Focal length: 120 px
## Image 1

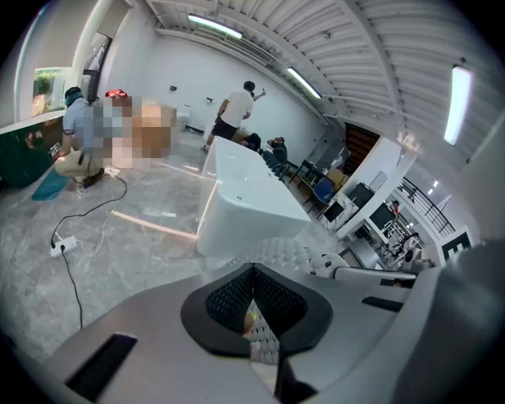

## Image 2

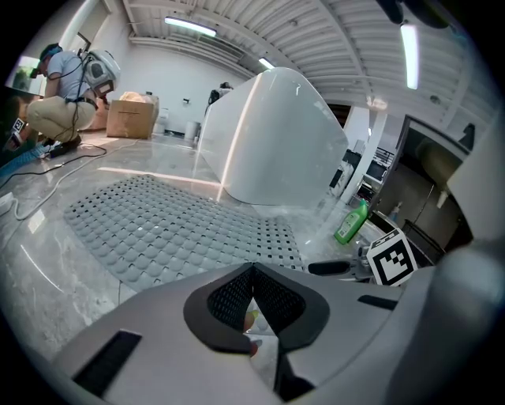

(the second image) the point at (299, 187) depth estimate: 2 ft.
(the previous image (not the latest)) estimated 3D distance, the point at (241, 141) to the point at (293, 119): 8 ft.
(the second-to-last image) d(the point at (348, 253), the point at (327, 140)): 19 ft.
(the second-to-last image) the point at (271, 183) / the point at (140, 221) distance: 4 ft.
